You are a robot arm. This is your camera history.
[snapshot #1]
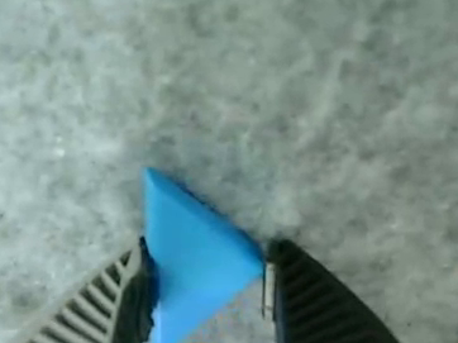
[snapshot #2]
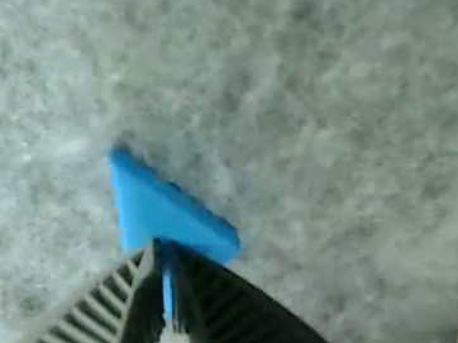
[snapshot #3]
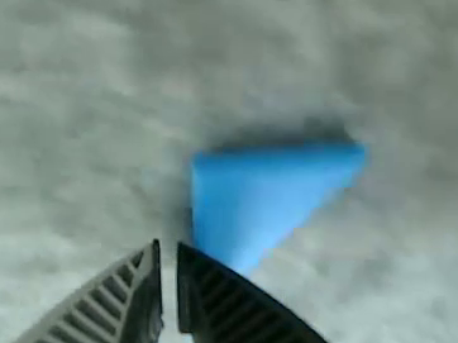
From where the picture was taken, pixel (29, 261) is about 12.0 cm away.
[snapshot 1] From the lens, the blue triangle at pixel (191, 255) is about 11.1 cm away.
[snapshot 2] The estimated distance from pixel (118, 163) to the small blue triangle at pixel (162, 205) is 1.2 cm.
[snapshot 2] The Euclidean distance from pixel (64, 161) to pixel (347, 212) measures 5.7 cm.
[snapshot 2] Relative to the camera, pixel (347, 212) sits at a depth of 11.8 cm.
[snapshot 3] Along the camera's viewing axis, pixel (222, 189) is 11.4 cm out.
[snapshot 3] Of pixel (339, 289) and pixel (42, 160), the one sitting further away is pixel (339, 289).
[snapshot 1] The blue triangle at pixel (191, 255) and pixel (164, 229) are 0.8 cm apart.
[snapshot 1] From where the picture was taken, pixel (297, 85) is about 9.8 cm away.
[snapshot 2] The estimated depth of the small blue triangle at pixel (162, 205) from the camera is 10.9 cm.
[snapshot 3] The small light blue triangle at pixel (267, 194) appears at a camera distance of 11.6 cm.
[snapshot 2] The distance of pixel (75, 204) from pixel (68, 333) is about 2.9 cm.
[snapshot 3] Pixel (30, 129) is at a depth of 10.7 cm.
